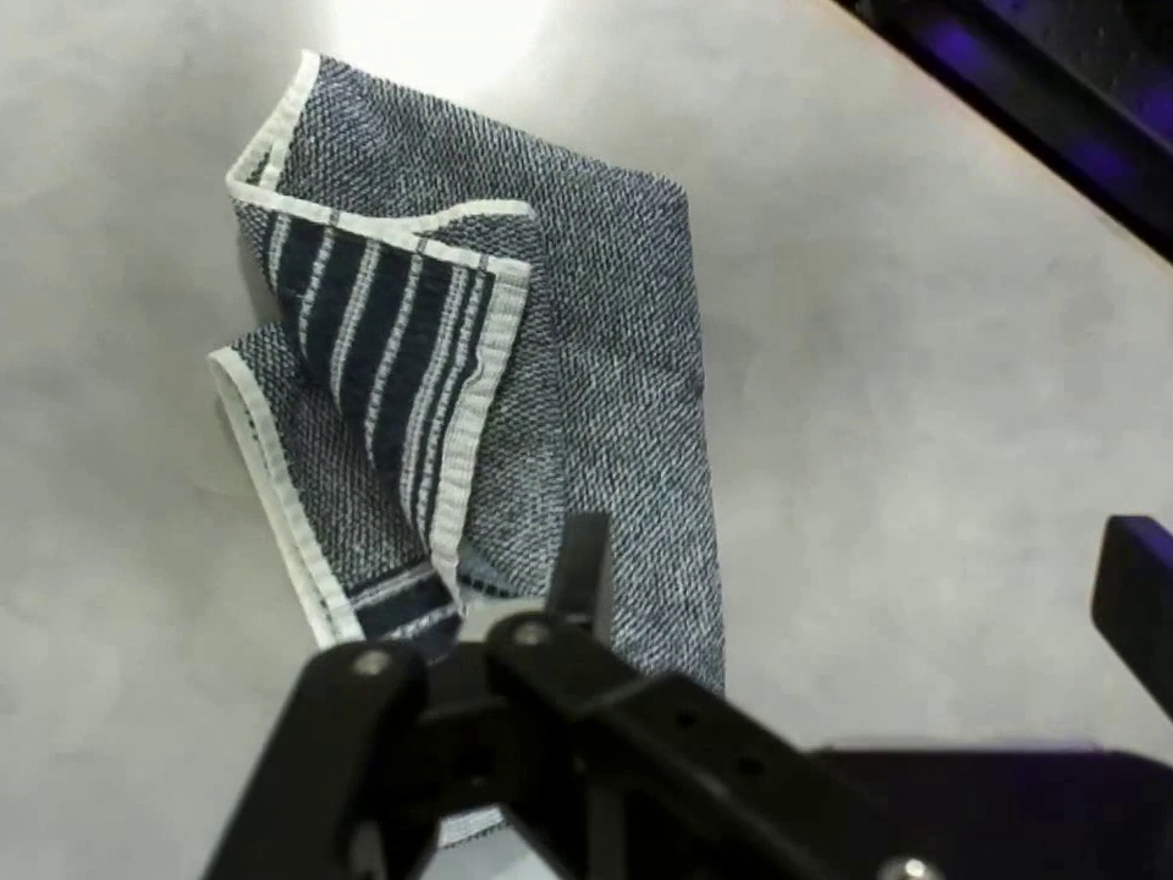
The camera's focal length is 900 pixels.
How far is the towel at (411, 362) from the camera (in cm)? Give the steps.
Actual span ≈ 19.8 cm
Edges: (228, 346), (702, 388)
Span in pixels = sqrt((702 - 228)^2 + (388 - 346)^2) = 476 px
Distance from the camera = focal length * actual span / span in pixels = 900 * 19.8 / 476 = 37.4 cm
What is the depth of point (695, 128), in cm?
46.5
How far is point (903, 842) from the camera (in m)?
0.072
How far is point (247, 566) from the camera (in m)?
0.371
